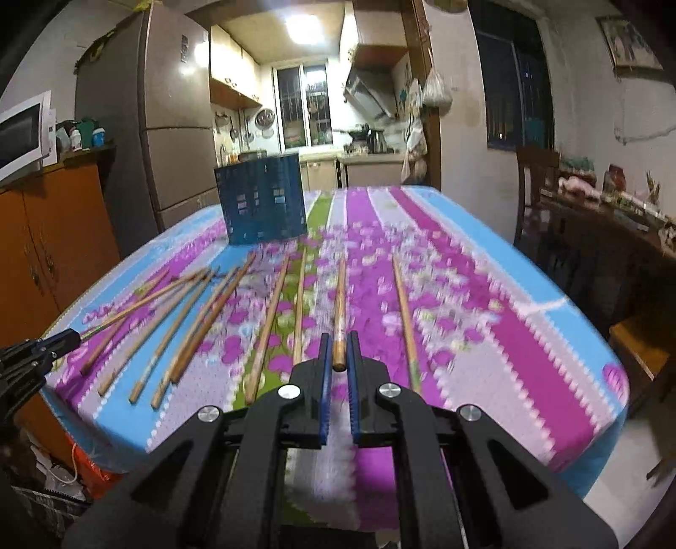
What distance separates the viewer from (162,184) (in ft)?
2.67

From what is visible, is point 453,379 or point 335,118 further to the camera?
point 335,118

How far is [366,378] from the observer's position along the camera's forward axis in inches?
3.56

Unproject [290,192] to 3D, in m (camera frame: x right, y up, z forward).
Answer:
(-0.076, 0.132, 0.375)

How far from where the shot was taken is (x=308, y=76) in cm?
281.2

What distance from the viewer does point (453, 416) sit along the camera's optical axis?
69 mm

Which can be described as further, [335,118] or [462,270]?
[335,118]

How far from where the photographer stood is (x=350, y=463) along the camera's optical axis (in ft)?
0.37

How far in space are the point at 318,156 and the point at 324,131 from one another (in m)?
0.69

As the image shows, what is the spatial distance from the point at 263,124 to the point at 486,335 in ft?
12.33

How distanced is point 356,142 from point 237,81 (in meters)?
1.42

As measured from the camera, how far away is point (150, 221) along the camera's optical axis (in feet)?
2.77

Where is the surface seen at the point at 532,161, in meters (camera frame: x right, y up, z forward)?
(1.368, 0.840, 1.319)

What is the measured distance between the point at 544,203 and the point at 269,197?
1021 millimetres

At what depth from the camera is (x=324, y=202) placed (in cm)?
63.3

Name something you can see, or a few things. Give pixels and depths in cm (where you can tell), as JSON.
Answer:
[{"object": "plain chopstick", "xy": [340, 313]}, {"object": "blue holder", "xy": [262, 199], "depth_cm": 37.5}]

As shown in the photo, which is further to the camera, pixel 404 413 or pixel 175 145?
pixel 175 145

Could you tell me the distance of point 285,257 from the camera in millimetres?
351
